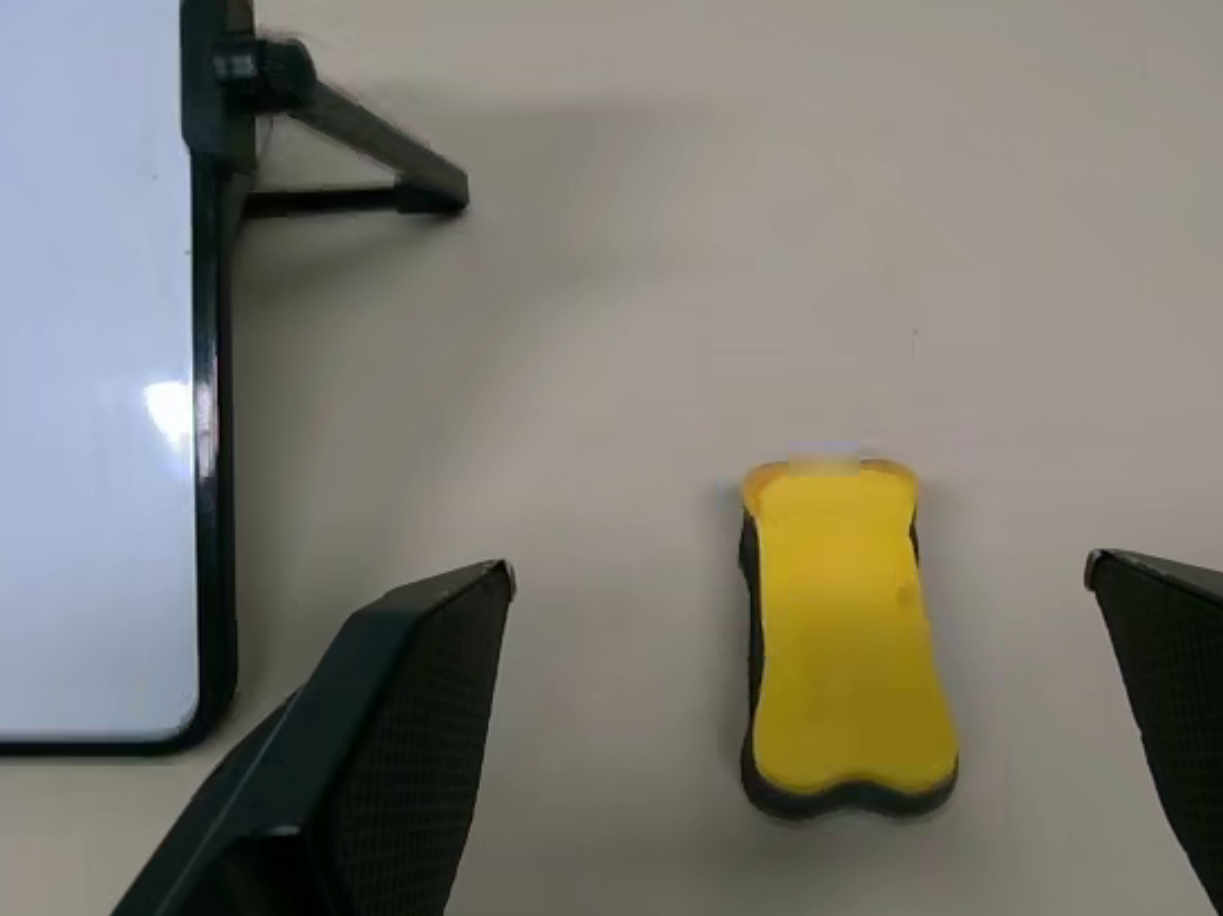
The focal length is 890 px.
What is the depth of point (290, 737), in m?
0.064
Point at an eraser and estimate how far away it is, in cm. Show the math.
Pixel: (850, 641)
Edge pixels: (846, 460), (850, 807)
Size in pixels = √((850 - 846)² + (807 - 460)²) = 347 px
Actual size ≈ 6.9 cm
Depth = focal length × actual size / size in pixels = 890 × 6.9 / 347 = 17.7 cm
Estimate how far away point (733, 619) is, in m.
0.182
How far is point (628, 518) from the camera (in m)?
0.189
